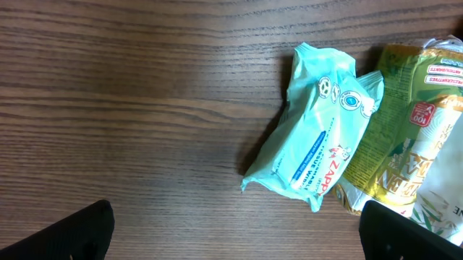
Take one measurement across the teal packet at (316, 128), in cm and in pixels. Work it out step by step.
Physical size ≈ 11.5 cm
Edges: (289, 196), (346, 54)
Size in the image = sqrt((346 - 289)^2 + (196 - 54)^2) = 153 px
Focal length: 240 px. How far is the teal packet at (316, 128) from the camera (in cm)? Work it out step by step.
Depth = focal length * physical size / size in the image = 240 * 11.5 / 153 = 18.0 cm
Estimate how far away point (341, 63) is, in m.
0.16
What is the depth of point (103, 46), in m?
0.17
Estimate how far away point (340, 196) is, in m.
0.20
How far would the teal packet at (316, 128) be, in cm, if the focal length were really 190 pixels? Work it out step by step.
Depth = focal length * physical size / size in the image = 190 * 11.5 / 153 = 14.3 cm
